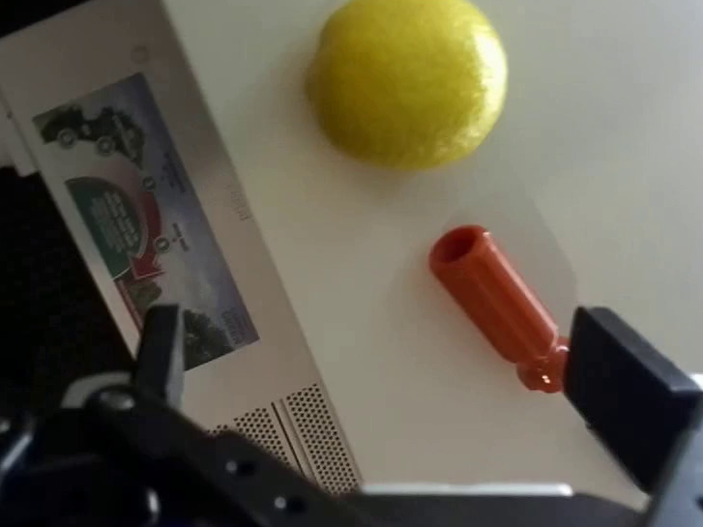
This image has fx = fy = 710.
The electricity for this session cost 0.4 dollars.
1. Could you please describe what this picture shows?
A yellow object and a red ribbed plastic piece rest on a pale surface, with a printed picture to the left and parts of a dark gripper in the foreground.
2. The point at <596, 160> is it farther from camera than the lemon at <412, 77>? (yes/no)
yes
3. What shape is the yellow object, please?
Rounded, almost circular
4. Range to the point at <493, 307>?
The depth of the point at <493, 307> is 12.2 inches.
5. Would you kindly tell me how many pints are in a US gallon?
8 pints
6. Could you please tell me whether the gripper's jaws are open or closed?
The gripper's jaws are open.
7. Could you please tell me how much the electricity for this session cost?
The electricity cost 0.4 dollars.
